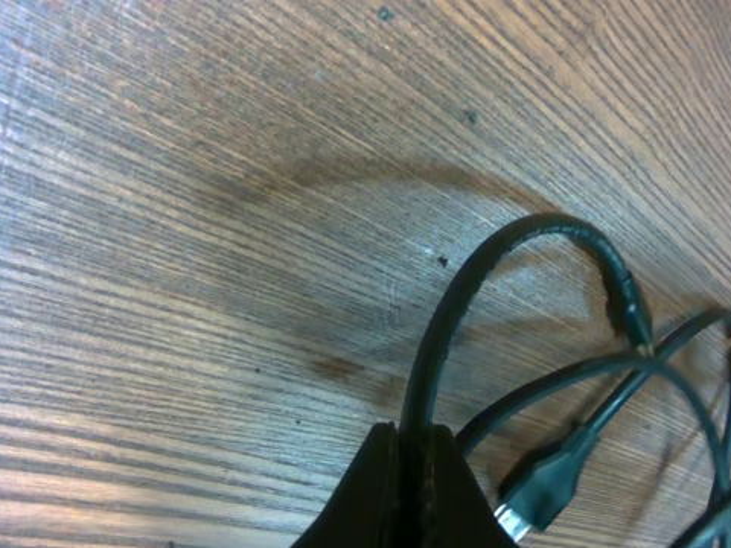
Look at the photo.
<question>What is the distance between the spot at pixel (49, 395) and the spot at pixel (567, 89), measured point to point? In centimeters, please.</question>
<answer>14.5 cm.</answer>
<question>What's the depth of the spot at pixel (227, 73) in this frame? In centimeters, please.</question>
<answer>10.0 cm.</answer>
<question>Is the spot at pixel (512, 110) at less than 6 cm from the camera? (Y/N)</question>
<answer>N.</answer>
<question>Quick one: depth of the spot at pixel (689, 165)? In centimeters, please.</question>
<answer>15.8 cm.</answer>
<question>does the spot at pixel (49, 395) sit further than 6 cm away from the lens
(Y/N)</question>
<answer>Y.</answer>
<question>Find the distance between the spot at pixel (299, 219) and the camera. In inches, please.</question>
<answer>4.6 in.</answer>
